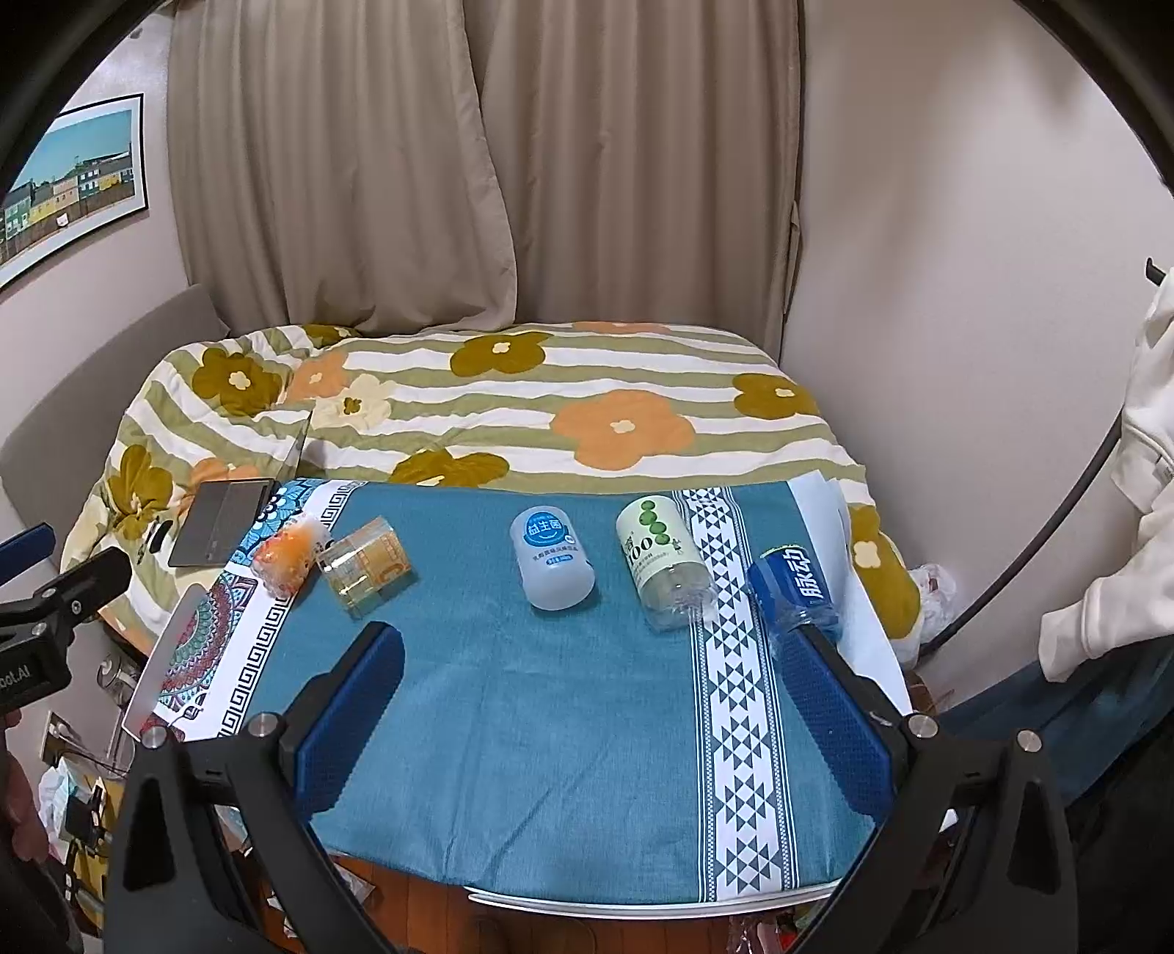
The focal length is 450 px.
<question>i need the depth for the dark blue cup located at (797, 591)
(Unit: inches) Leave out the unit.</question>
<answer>12.7</answer>
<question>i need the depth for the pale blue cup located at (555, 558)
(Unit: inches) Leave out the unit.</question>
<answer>13.9</answer>
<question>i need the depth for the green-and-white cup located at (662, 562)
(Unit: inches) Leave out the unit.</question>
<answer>13.8</answer>
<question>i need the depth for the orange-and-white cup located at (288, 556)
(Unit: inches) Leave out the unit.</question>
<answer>14.3</answer>
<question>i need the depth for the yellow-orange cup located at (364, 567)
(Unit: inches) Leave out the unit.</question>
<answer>14.1</answer>
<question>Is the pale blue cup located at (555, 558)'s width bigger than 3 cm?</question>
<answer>Yes</answer>
